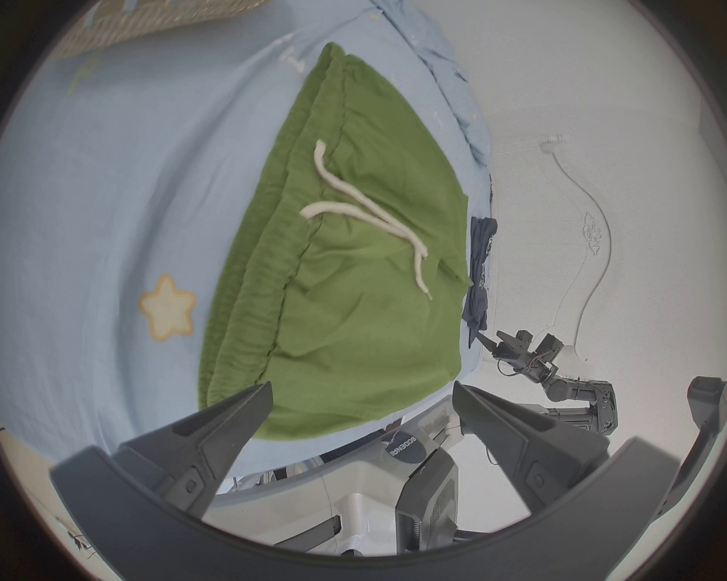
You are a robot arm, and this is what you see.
[INFO] shallower of point column 344, row 225 and point column 518, row 362: point column 344, row 225
[INFO] range to point column 360, row 413: 0.181m
[INFO] point column 342, row 365 ↔ point column 360, row 413 distance: 0.076m
